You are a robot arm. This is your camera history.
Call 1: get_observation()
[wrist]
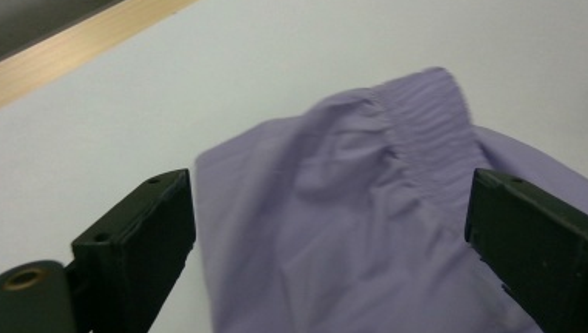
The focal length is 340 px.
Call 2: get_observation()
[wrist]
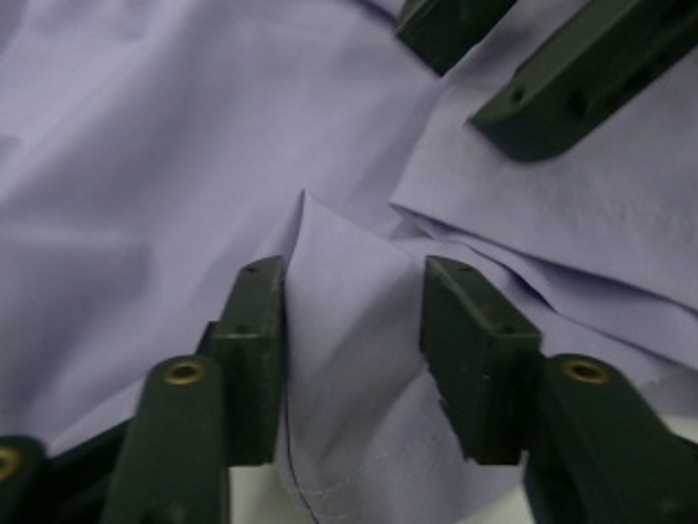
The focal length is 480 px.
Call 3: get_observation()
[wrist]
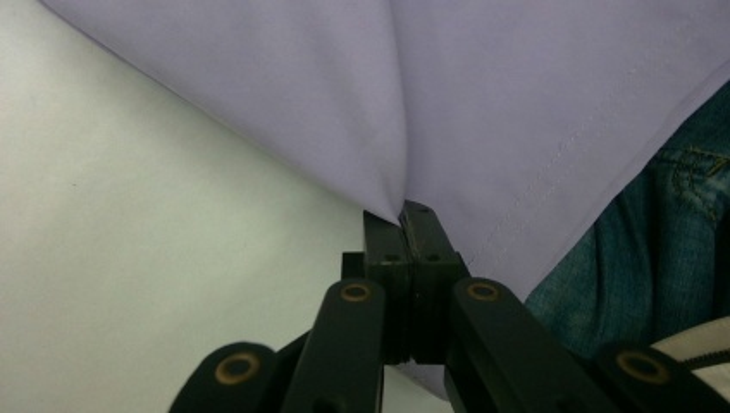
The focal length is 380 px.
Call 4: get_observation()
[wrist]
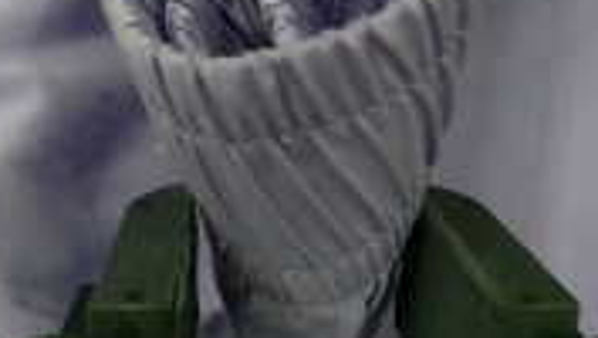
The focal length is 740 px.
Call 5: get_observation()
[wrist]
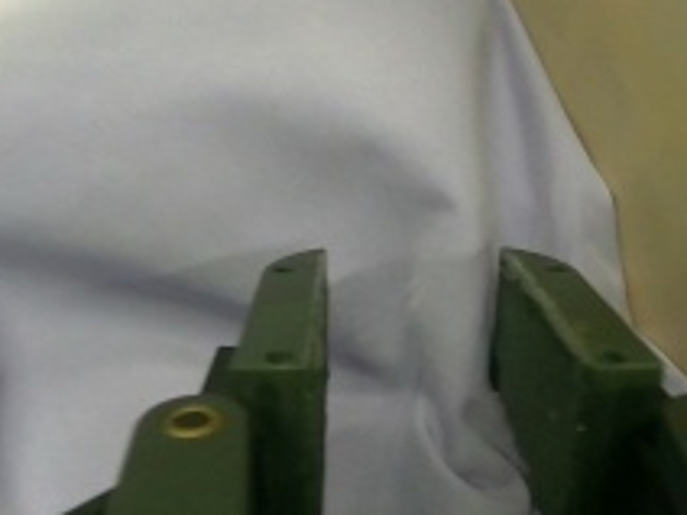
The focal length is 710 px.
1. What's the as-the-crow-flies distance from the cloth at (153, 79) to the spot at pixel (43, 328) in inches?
1.7 inches
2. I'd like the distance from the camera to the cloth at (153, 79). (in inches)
4.6 inches
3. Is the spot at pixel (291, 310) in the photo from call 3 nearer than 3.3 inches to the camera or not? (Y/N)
N
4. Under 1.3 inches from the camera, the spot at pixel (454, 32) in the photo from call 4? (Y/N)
N
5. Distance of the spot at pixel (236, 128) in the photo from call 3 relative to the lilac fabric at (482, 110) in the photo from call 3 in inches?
2.9 inches
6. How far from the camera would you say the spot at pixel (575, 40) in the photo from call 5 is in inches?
4.4 inches
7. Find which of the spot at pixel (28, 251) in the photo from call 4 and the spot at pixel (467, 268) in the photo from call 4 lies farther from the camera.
the spot at pixel (28, 251) in the photo from call 4
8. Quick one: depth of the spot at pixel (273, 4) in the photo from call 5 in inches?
4.7 inches
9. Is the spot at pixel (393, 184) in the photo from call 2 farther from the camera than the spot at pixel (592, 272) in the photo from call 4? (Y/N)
Y
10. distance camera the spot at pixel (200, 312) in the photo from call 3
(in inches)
4.3 inches
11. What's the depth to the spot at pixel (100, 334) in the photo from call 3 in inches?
4.2 inches
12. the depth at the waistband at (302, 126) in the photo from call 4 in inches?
2.5 inches
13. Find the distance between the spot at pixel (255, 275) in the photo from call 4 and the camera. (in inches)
3.2 inches
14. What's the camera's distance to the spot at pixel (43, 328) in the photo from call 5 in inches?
4.3 inches
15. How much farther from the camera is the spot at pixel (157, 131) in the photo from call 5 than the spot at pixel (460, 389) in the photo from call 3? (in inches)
1.5 inches
